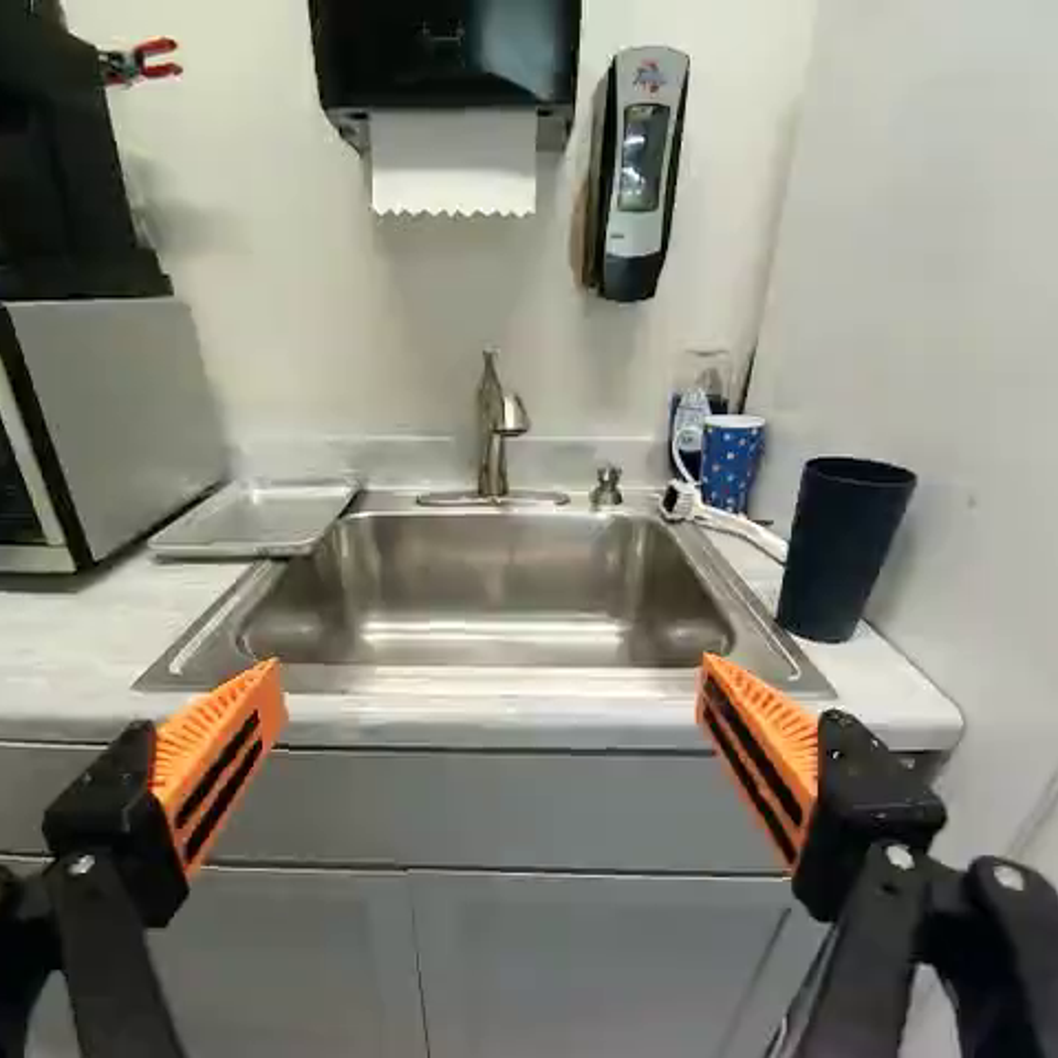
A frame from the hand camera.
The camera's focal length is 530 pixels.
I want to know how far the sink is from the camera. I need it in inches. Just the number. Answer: 35.5
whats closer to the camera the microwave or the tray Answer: microwave
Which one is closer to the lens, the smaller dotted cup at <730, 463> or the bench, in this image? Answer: bench
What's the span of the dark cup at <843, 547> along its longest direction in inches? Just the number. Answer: 7.3
